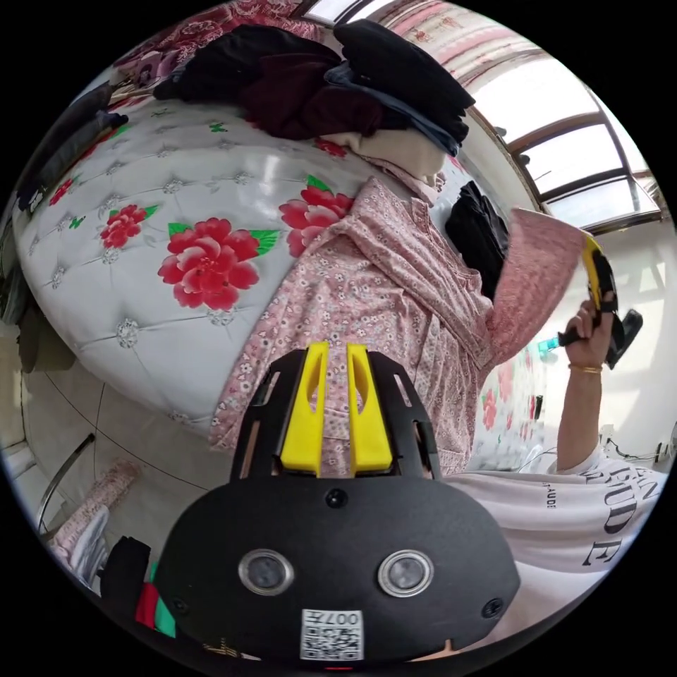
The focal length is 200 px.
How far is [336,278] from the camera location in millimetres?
310

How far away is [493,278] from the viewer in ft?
1.93

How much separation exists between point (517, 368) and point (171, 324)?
1.37 meters

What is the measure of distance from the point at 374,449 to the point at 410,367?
33.4 centimetres

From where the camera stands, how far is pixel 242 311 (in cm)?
25.1

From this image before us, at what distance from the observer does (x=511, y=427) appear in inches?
28.66

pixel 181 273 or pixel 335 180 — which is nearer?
pixel 181 273

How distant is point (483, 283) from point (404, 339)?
0.53 meters

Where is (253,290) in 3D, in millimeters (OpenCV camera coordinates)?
(-127, -77, 263)

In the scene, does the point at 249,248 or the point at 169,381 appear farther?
the point at 249,248

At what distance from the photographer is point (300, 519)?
0.133 ft

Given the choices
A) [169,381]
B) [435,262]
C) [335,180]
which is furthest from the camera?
[435,262]

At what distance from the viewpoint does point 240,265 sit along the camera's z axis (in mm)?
258

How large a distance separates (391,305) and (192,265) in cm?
34.3

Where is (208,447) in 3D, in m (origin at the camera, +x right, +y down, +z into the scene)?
(-0.186, 0.143, 0.216)

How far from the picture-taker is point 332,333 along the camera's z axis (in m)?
0.31

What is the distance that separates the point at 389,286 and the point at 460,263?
0.37 m

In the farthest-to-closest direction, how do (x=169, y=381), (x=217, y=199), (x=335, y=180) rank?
(x=335, y=180), (x=217, y=199), (x=169, y=381)

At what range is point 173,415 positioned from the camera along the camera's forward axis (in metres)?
0.20

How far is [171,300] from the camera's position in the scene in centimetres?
20.3

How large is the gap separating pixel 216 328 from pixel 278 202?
0.821ft

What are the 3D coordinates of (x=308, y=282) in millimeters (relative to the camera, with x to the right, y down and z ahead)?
(-53, -98, 300)
